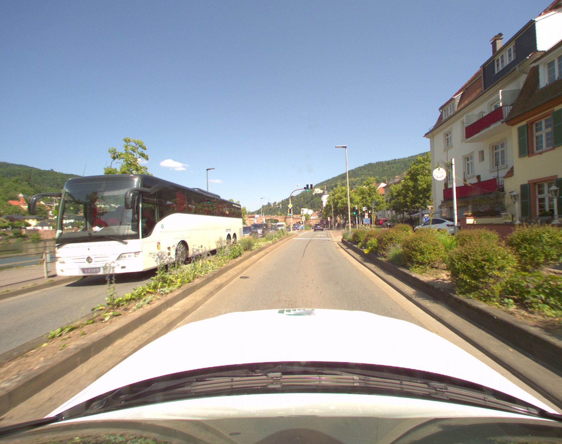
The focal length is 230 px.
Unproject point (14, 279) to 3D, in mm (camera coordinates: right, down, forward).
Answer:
(-9087, 1956, 8333)

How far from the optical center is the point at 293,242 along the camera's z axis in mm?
17311

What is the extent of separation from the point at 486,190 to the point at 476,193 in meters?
0.97

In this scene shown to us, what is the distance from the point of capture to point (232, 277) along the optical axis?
6.25 meters

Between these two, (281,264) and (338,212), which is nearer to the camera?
(281,264)

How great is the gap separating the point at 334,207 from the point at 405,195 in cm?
1452

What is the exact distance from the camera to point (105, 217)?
8.48 m

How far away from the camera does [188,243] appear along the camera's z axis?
32.4ft

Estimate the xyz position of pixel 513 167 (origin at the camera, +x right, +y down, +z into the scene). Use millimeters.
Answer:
(13735, -3186, 12737)

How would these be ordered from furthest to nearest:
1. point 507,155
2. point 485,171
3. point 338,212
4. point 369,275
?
point 338,212 > point 485,171 > point 507,155 > point 369,275

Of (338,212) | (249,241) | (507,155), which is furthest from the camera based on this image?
(338,212)

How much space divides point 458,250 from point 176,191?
9.37 m

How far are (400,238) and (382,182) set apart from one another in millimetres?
79557

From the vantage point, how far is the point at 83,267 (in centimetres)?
683

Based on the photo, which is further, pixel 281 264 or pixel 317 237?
pixel 317 237

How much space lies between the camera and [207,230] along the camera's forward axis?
11.9 metres

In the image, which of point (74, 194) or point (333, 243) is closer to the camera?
point (74, 194)

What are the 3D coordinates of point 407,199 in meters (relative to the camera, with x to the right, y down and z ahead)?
(22.06, -3.81, 38.59)

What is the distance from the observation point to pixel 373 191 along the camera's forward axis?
145ft

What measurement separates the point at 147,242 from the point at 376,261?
293 inches

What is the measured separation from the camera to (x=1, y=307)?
19.2ft

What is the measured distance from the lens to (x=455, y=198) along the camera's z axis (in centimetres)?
1385

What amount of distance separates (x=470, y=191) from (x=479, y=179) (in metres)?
2.82
